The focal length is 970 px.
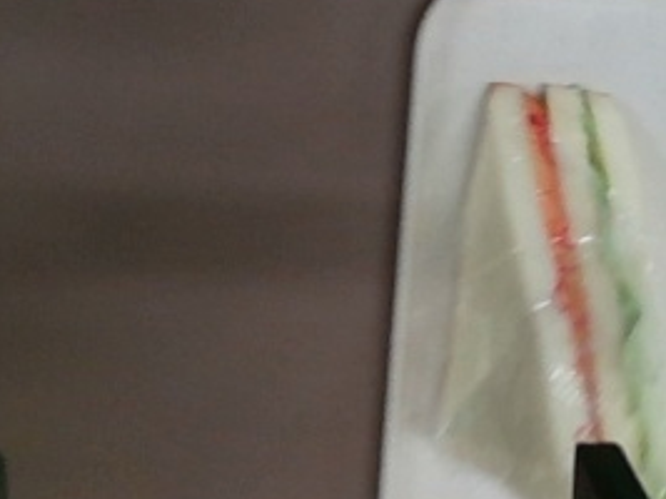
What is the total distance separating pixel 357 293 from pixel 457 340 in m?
0.043

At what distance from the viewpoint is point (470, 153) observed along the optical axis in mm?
353

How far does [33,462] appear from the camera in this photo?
410 millimetres

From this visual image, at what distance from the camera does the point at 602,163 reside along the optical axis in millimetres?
351

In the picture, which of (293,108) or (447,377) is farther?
(447,377)

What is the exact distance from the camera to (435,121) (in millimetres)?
349

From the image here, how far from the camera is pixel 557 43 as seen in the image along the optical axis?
0.337 m

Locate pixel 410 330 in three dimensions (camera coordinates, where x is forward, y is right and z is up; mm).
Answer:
(378, 30, -30)

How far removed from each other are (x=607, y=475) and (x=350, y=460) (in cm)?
27.4

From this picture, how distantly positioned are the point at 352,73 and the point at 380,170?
0.125 feet

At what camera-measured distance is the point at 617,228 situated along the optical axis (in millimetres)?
359

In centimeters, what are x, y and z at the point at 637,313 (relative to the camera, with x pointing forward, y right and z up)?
(36.9, 11.7, -2.4)

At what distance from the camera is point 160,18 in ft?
1.127

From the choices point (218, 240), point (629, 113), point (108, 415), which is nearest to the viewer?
point (629, 113)

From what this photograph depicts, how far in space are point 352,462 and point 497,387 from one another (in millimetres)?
67

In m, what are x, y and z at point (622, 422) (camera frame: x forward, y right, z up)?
(0.380, 0.114, -0.067)

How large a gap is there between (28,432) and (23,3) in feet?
0.556

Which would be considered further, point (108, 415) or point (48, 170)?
point (108, 415)

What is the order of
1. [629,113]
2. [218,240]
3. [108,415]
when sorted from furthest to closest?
[108,415] > [218,240] > [629,113]

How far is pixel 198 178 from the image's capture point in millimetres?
364

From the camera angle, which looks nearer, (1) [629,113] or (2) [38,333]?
(1) [629,113]

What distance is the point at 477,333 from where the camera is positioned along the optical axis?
0.377 meters

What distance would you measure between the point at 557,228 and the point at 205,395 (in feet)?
0.500
